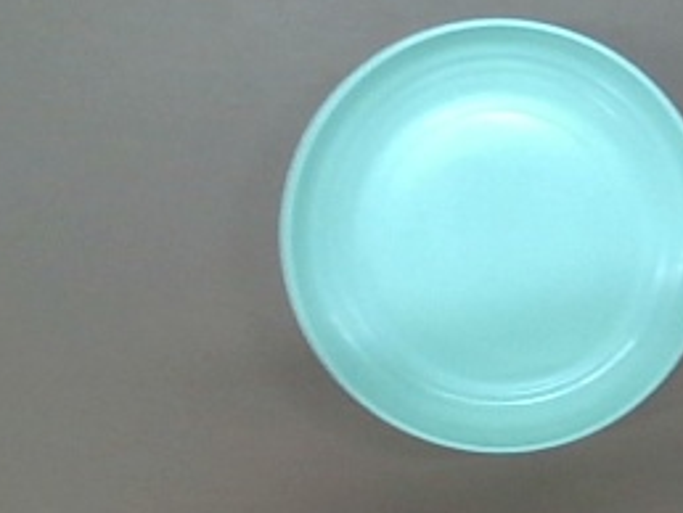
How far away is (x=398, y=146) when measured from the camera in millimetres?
490

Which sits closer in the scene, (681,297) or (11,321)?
(681,297)

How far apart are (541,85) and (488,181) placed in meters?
0.049

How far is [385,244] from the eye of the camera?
0.498 meters

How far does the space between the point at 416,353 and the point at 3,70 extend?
228 millimetres

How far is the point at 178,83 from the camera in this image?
0.505m

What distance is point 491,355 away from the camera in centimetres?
49.6

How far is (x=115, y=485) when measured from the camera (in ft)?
1.769

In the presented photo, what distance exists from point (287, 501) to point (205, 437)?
0.052 metres

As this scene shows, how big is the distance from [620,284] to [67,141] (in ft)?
0.879

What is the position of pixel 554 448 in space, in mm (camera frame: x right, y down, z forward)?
(107, 96, 504)

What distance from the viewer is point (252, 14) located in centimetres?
49.6

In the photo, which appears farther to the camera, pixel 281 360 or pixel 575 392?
pixel 281 360

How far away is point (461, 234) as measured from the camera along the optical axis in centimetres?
49.2

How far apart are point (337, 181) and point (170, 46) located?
0.096 metres

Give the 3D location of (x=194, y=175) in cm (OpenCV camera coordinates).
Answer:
(-6.7, -3.6, 51.1)

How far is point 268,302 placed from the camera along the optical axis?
0.514 m

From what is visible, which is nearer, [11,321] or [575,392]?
[575,392]

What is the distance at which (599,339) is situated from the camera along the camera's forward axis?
1.596 ft

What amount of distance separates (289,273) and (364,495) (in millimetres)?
126

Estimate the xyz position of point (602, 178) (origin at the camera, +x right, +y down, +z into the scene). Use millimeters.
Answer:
(122, -37, 478)
